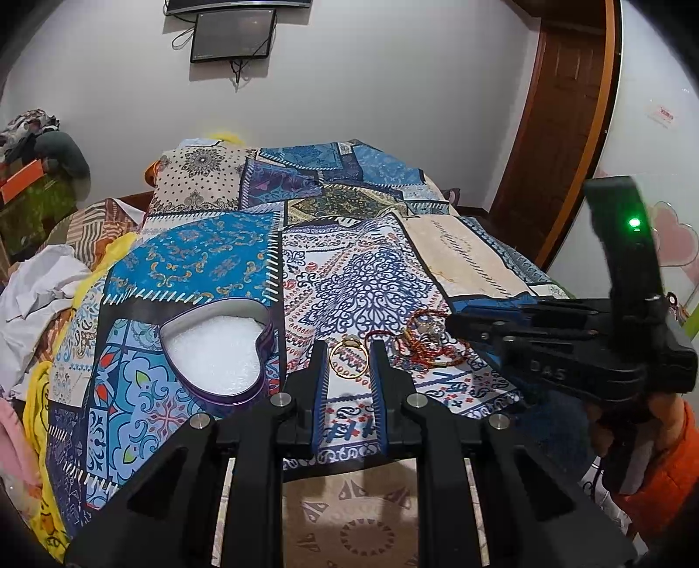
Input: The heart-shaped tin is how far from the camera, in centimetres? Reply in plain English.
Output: Maybe 16.7 centimeters.
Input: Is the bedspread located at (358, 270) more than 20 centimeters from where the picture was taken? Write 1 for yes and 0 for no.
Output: 1
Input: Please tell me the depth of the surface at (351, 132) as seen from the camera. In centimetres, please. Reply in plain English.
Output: About 140.5 centimeters from the camera.
